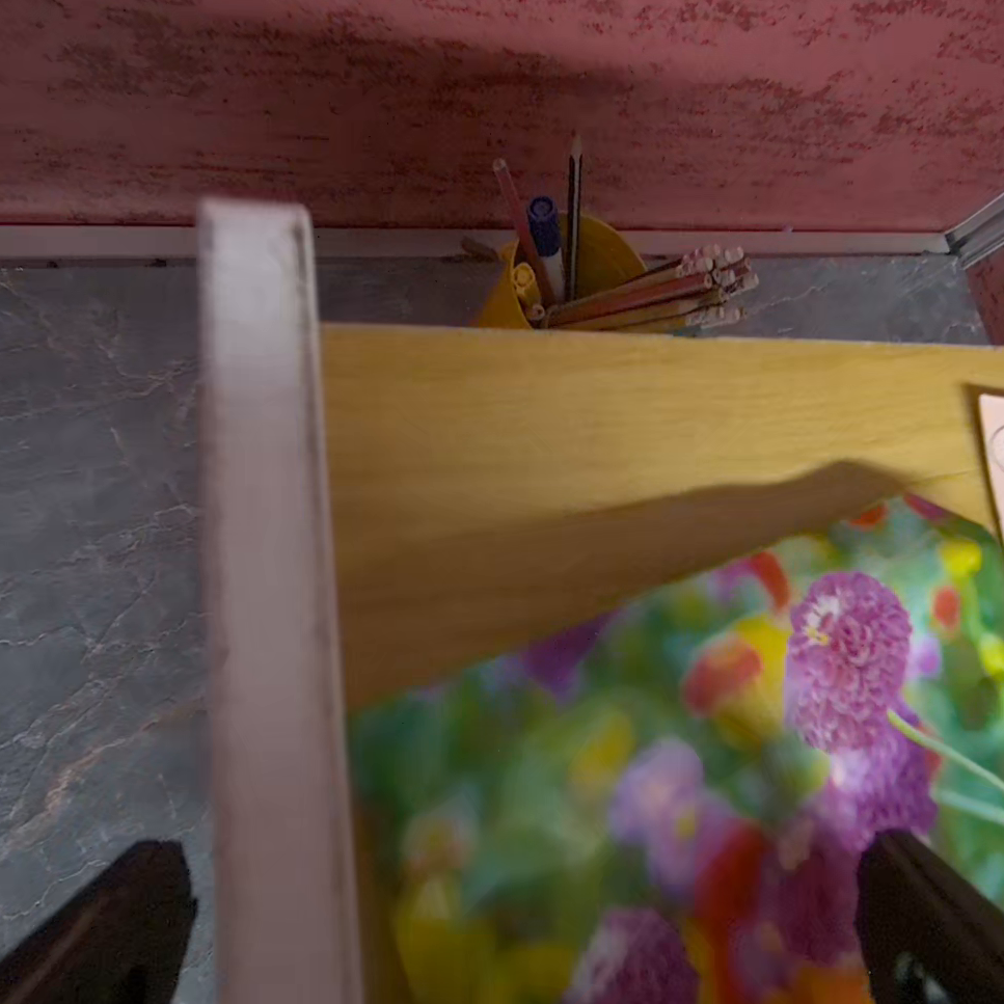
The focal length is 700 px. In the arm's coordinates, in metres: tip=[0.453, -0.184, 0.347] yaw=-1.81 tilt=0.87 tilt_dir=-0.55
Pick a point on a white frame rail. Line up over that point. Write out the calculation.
White frame rail: pixel (265, 554)
Where the gripper would land: (320, 774)
Error right in the picture: about -0.036 m
Error up in the picture: about 0.031 m
Picture right, in the arm's axes = (cos(yaw), sin(yaw)) = (cos(-1.81), sin(-1.81)) = (-0.237, -0.972)
Picture up, in the arm's axes = (-sin(yaw), cos(yaw)) = (0.972, -0.237)
Move = error right * picture right + error up * picture up = -0.036 * (-0.237, -0.972) + 0.031 * (0.972, -0.237) = (0.039, 0.028) m
Goal = tip + move = (0.453, -0.184) + (0.039, 0.028) = (0.492, -0.156) m
Length of the move = sqrt(0.039^2 + 0.028^2) = 0.048 m
Already lined up (within 0.02 m)? 0.048 >= 0.02, so no
